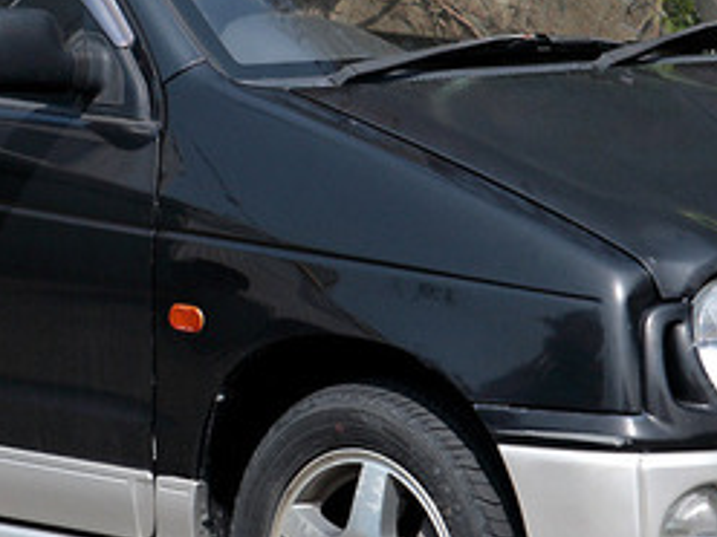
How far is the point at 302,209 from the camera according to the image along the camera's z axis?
5.01m

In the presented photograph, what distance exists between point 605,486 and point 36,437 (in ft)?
4.05

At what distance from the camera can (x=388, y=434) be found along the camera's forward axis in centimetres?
489

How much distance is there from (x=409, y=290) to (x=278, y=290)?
263mm

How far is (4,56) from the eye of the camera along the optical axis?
5192 millimetres

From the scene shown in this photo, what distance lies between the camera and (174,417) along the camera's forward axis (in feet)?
17.0

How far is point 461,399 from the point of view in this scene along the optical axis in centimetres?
488

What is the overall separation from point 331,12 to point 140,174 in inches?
19.5

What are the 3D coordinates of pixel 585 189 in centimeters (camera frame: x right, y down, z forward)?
(37, -13, 486)

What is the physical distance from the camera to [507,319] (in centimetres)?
475

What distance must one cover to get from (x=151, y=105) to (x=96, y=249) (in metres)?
0.28

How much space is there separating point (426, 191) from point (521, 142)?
0.22 m

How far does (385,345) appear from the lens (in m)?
4.88

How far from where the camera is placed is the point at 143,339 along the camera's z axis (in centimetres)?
522

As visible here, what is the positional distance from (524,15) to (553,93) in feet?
1.32

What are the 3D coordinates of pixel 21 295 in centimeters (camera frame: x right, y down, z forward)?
(-61, 5, 536)

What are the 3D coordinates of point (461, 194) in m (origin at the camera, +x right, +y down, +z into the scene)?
(0.17, -0.12, 4.86)

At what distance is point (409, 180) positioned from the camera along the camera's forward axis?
16.1ft
